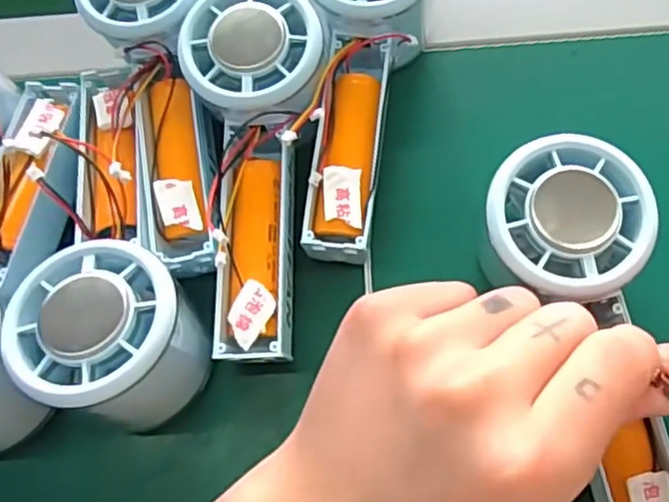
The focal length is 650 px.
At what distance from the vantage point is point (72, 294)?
22.9 centimetres

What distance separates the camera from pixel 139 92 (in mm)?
286

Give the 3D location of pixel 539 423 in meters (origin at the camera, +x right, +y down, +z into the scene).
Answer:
(0.052, 0.044, 0.167)

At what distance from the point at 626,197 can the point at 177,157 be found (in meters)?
0.180

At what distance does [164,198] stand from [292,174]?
0.053m

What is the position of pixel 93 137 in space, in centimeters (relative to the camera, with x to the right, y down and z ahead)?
(-10.2, -4.9, 28.5)

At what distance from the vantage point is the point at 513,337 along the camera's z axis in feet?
0.604

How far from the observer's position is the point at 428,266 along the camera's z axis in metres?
0.295

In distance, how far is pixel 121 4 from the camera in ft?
0.913

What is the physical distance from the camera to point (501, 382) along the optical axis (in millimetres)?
171

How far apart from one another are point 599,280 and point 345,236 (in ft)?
0.324

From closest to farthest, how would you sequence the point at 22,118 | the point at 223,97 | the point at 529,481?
the point at 529,481 → the point at 223,97 → the point at 22,118

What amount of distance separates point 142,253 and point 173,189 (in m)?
0.044

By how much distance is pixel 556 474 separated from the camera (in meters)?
0.160

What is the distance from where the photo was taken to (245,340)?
0.252 metres

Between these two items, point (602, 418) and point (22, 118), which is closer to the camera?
point (602, 418)

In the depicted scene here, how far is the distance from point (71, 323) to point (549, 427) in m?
0.157

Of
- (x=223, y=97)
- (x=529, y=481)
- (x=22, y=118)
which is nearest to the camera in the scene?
(x=529, y=481)

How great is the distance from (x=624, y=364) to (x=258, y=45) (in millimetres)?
175

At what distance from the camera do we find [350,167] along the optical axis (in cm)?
26.9

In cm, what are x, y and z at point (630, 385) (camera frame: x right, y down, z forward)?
(8.0, 3.7, 17.5)

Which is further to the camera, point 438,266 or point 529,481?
point 438,266
